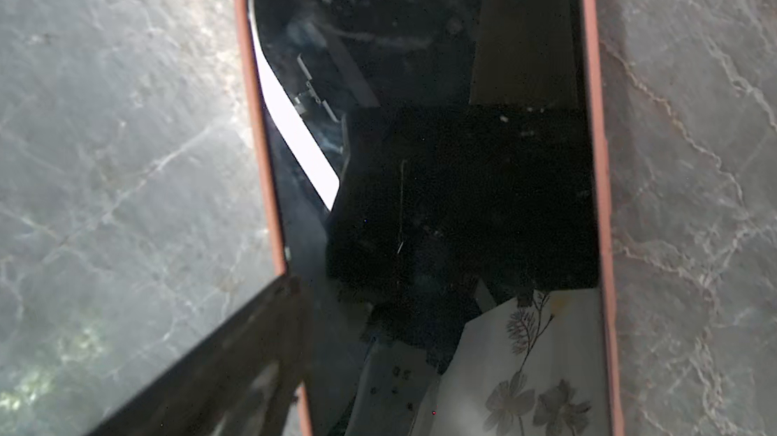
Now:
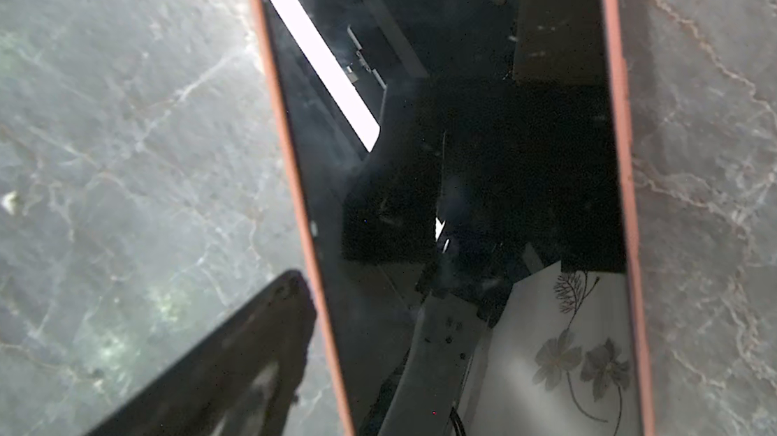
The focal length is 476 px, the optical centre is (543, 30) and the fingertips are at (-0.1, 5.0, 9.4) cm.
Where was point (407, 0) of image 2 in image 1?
[402, 82]
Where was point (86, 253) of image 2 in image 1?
[36, 332]
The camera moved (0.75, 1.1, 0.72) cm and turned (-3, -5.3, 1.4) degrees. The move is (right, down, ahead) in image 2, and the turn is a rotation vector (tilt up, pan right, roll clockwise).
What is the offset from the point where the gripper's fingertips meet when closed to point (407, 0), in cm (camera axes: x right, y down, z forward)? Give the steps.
In image 1: (402, 82)
Lens distortion: small, but non-square pixels can throw off triangulation
Estimated depth ~ 10.0 cm
Right of the camera = (x - centre x) * depth / focal length = (407 - 543) * 10.0 / 476 = -2.9 cm
Down from the camera = (y - centre y) * depth / focal length = (0 - 30) * 10.0 / 476 = -0.6 cm
From the fingertips = (right, down, depth) - fingertips = (-2.9, -0.6, 10.0) - (-0.1, 5.0, 9.4) = (-2.8, -5.6, 0.6) cm
If I closed now, would that point be between the fingertips? no
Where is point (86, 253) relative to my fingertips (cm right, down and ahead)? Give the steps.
In image 1: (36, 332)
Lens distortion: small
Corrected for the turn = (36, 332) rotated by (3, 5.3, -1.4) degrees = (141, 285)
Disparity in x = 141 - 86 = 55 px
Pixels from centre = 141 - 543 = -402 px
Depth = (focal length * move right - pixels from centre * move ahead) / disparity = (476 * 0.75 - (-402) * 0.72) / 55 = (357 - (-289.44)) / 55 = 646.44 / 55 = 11.8 cm
Right of the camera ~ -11.4 cm
Down from the camera ~ 5.2 cm
From the fingertips = (right, down, depth) - fingertips = (-11.4, 5.2, 11.8) - (-0.1, 5.0, 9.4) = (-11.3, 0.2, 2.4) cm
If I closed now, would that point be between the fingertips? no
